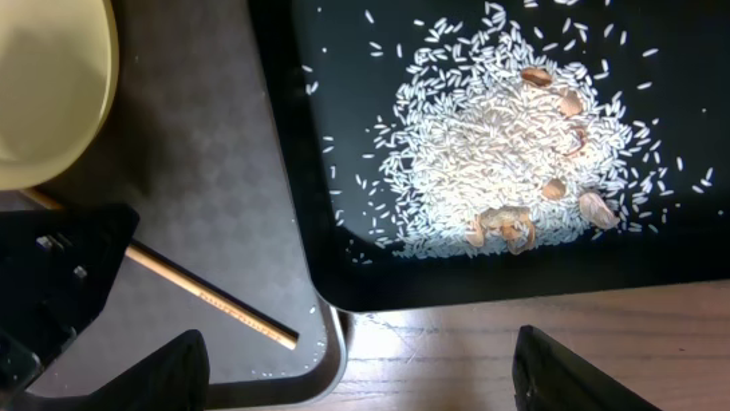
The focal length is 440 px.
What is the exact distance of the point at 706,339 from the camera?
26.8cm

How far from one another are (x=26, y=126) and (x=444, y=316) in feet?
0.97

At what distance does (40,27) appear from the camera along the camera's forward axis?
0.25 metres

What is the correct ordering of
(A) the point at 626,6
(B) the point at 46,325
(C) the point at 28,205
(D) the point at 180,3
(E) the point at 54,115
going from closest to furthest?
(B) the point at 46,325
(A) the point at 626,6
(D) the point at 180,3
(E) the point at 54,115
(C) the point at 28,205

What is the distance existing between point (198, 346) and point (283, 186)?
176mm

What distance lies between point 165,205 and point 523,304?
0.776ft

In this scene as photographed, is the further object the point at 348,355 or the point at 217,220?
the point at 348,355

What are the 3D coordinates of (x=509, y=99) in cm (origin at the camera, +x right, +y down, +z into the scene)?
(7.6, -5.6, 23.2)

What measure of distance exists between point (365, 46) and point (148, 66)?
0.13m

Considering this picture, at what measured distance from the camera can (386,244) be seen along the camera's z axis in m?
0.27

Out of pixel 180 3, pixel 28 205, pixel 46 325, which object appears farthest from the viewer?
pixel 28 205

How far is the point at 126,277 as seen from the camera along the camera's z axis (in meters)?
0.30

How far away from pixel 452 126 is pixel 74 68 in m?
0.23

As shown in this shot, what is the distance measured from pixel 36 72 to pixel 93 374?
8.84 inches

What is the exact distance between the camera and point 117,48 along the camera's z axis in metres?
0.24

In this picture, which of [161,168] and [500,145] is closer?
[500,145]

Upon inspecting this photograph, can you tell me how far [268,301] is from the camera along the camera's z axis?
0.29 metres

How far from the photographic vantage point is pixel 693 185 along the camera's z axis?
239 millimetres

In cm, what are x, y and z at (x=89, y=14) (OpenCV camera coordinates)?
(-15.6, -10.9, 24.0)

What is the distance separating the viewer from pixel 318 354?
0.30m

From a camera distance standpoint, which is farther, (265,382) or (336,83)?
(265,382)

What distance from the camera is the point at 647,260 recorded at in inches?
9.53

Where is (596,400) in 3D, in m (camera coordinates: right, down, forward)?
(0.033, 0.028, 0.063)
